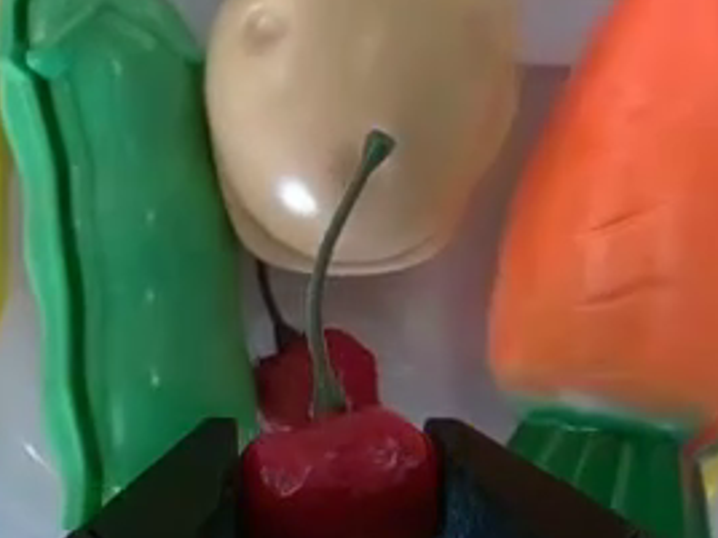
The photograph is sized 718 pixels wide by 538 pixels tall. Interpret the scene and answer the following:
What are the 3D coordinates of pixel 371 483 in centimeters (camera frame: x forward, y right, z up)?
(9.2, 0.1, -2.3)

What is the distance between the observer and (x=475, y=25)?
12.2 cm

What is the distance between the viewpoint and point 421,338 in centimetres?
15.4

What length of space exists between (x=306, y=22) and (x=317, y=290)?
0.036 metres

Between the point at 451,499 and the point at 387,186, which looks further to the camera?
the point at 387,186

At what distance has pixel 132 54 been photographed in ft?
0.392

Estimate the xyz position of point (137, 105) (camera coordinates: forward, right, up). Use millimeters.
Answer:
(119, -31, 23)

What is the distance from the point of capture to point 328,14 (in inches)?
4.64

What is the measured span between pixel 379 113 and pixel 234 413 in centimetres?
4.5

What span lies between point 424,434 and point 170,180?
0.050 m

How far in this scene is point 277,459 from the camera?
93 millimetres

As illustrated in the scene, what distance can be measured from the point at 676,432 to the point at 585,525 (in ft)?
0.153

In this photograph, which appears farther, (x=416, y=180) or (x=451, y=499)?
(x=416, y=180)

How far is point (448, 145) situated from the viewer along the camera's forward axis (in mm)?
122

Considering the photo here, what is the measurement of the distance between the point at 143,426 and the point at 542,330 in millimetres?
56

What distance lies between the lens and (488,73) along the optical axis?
124 millimetres

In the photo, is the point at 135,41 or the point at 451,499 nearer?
the point at 451,499

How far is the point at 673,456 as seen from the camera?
0.393ft

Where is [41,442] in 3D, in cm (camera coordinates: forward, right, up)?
(15.5, -5.9, -3.2)

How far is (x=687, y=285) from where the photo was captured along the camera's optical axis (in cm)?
11.8

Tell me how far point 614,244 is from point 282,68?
0.050 meters
